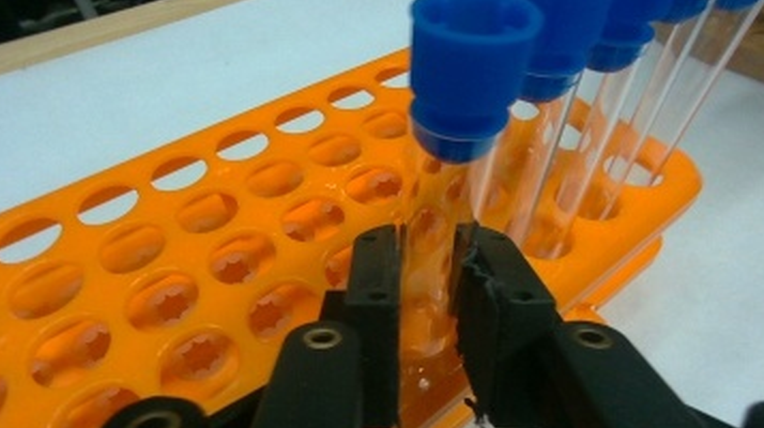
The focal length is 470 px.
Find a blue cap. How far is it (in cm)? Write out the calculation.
Location: (452, 73)
Opposite edges: (411, 78), (521, 78)
Size in pixels = 521 − 411 = 110 px
Physical size ≈ 1.3 cm
Depth = focal length × physical size / size in pixels = 470 × 1.3 / 110 = 5.6 cm
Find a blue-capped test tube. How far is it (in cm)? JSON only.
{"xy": [450, 116], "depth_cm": 5.8}
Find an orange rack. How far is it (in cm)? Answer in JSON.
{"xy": [125, 294], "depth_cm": 11.9}
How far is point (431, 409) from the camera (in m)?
0.089
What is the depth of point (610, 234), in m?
0.127
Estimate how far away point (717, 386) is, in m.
0.151
